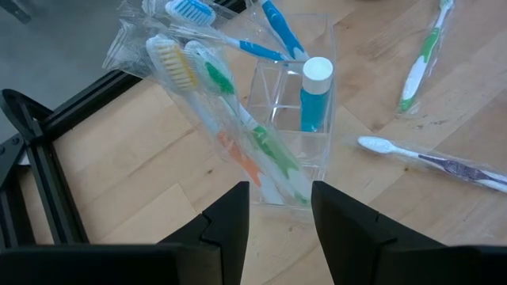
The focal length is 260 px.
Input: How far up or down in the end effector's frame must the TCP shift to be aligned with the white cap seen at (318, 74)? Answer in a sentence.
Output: You'd move 4.0 centimetres up.
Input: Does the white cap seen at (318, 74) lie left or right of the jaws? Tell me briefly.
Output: Right.
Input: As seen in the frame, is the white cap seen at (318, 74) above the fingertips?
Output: Yes.
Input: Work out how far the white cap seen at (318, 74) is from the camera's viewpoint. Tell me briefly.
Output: Maybe 19.4 centimetres.
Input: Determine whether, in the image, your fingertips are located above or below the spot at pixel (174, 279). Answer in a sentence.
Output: The fingertips appear above the spot at pixel (174, 279) in the image.
